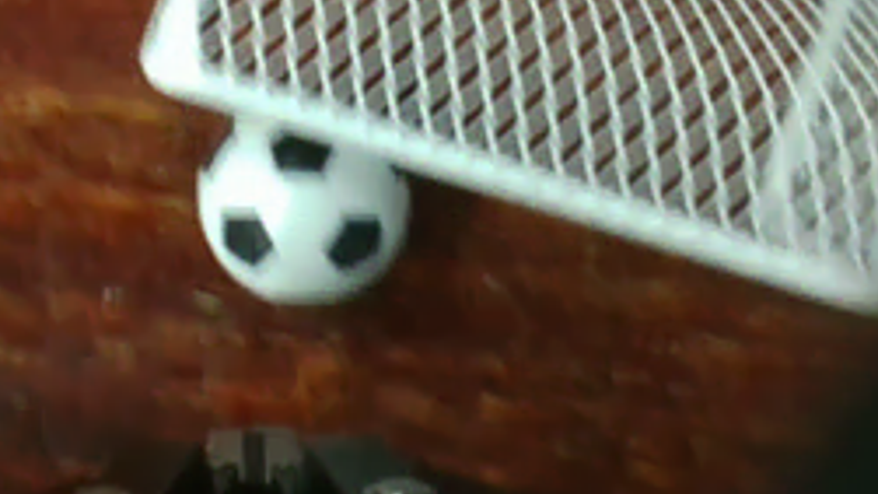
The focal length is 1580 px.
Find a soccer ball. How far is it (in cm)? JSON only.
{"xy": [306, 204], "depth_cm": 25.3}
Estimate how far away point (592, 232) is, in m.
0.288
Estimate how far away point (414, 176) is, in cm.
28.7
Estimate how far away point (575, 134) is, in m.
0.230
